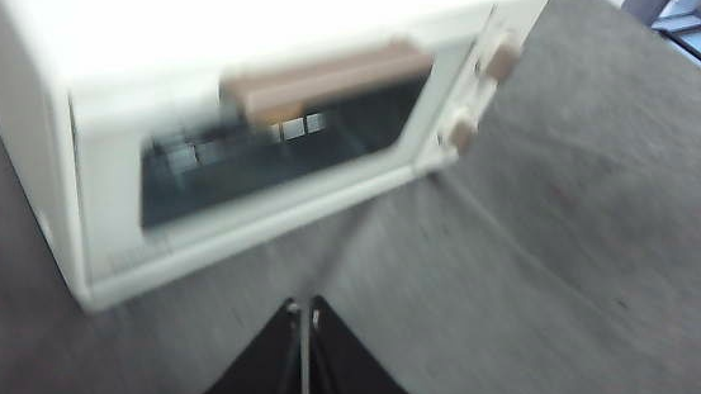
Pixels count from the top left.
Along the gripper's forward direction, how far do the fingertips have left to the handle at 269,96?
Approx. 17.6 cm.

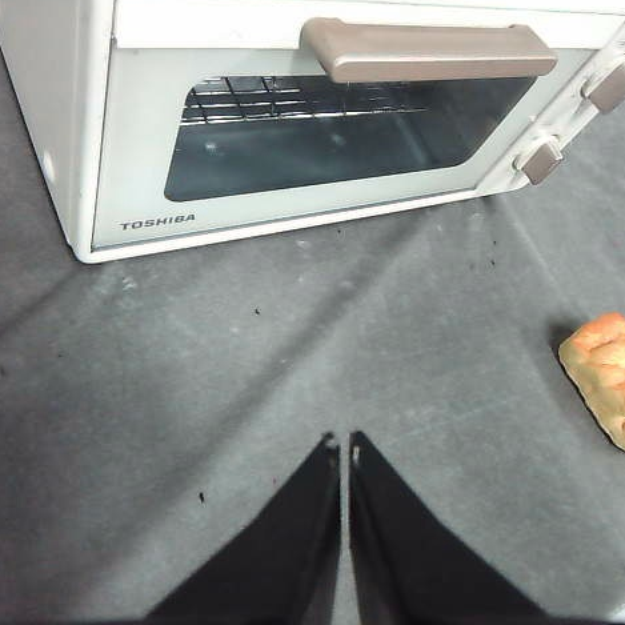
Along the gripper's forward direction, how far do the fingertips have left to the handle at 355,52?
Approx. 14.4 cm.

